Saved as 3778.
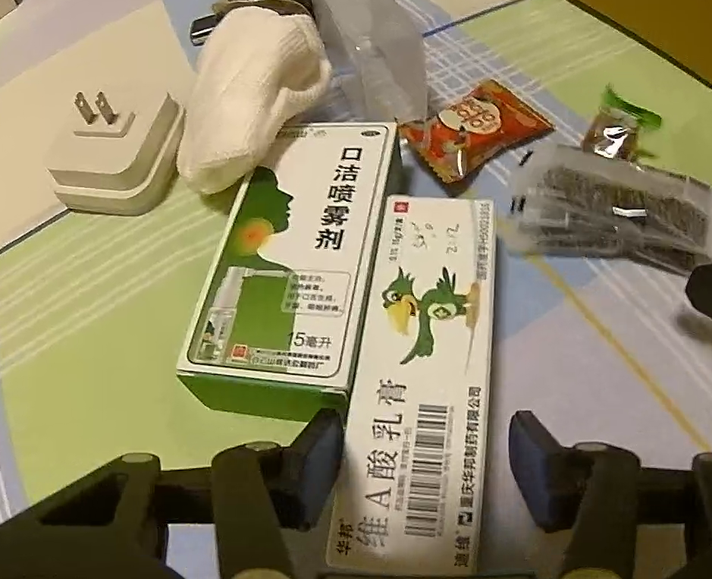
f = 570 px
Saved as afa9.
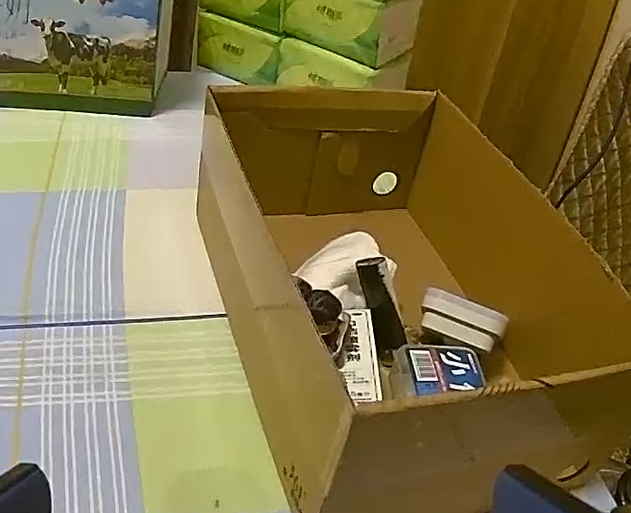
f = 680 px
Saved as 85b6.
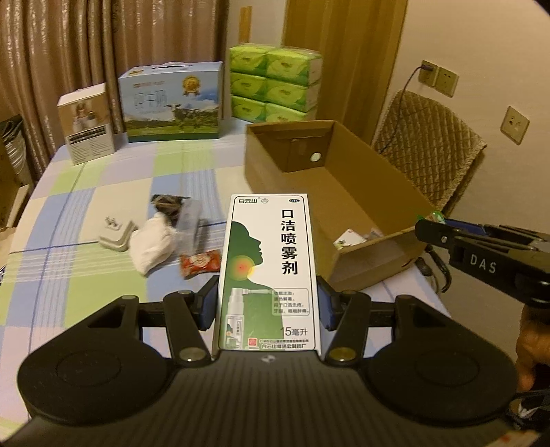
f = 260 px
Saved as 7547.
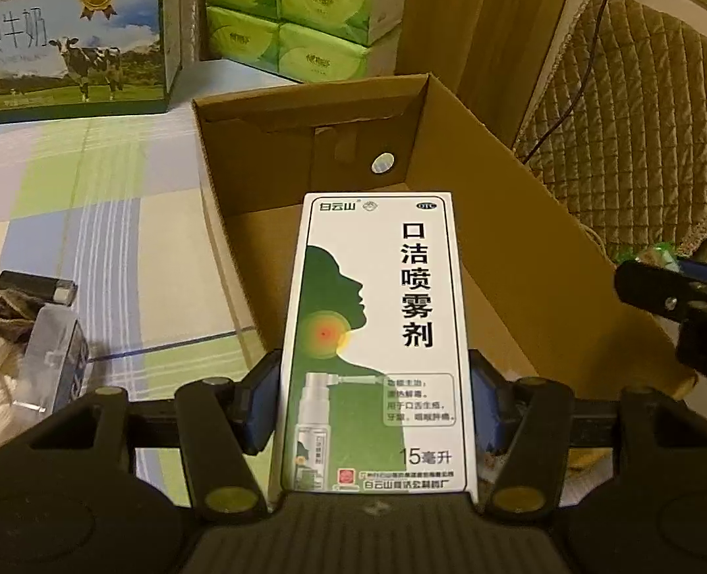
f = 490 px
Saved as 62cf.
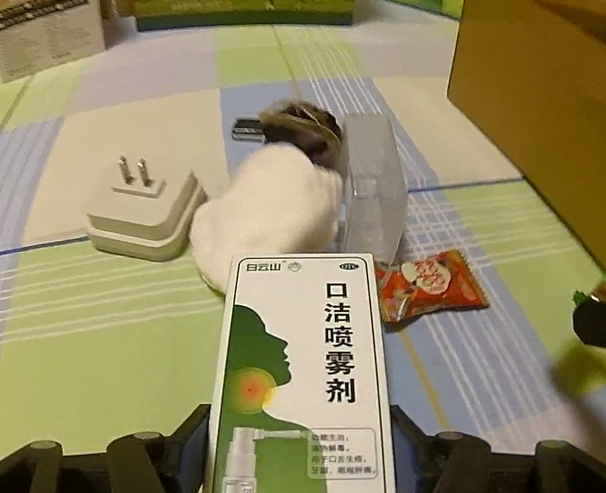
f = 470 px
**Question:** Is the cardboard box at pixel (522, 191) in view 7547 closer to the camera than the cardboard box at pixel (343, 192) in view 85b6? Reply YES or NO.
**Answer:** YES

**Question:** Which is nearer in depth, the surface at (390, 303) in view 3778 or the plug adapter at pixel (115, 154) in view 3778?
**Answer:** surface at (390, 303) in view 3778

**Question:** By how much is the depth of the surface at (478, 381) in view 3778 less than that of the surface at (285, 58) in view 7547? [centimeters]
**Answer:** 42.7

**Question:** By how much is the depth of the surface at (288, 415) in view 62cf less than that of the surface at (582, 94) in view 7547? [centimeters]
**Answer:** 59.1

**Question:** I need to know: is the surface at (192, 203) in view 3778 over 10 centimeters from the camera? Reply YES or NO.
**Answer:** YES

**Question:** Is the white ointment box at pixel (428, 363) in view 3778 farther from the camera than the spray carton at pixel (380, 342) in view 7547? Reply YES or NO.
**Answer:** YES

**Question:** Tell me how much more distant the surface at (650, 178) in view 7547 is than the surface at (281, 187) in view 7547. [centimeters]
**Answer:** 20.0

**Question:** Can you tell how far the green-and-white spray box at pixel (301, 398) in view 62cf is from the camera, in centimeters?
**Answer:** 13.5

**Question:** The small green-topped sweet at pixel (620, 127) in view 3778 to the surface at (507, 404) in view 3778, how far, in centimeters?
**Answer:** 13.3

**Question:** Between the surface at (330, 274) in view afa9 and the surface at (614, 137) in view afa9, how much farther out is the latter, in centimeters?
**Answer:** 45.0

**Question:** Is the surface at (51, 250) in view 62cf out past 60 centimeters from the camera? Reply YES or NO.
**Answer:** NO

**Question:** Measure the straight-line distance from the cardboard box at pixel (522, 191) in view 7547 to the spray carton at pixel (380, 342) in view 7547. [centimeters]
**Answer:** 24.1

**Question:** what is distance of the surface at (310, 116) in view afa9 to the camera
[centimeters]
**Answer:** 56.0

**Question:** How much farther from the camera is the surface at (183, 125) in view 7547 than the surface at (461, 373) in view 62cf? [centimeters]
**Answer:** 30.8

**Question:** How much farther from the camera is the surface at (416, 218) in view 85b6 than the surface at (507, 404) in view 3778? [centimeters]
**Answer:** 20.6

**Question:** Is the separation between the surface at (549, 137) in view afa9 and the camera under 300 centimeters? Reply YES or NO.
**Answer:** YES

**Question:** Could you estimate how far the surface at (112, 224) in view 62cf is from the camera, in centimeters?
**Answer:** 25.9

